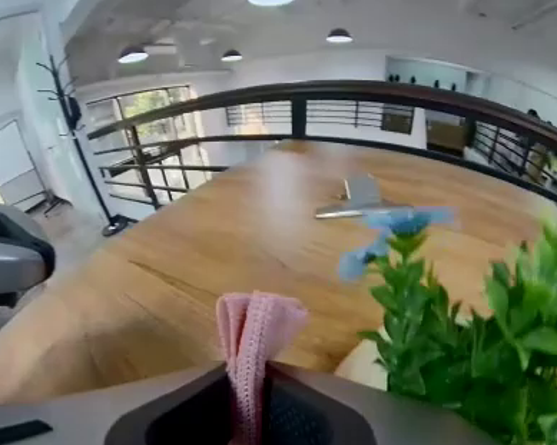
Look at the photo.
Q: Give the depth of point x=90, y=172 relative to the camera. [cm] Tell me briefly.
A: Approximately 156.5 cm.
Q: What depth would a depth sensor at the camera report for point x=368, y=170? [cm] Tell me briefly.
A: Roughly 51.9 cm from the viewpoint.
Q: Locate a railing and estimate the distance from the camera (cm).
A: x=364, y=99, 75.2 cm
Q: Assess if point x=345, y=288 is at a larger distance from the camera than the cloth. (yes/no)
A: yes
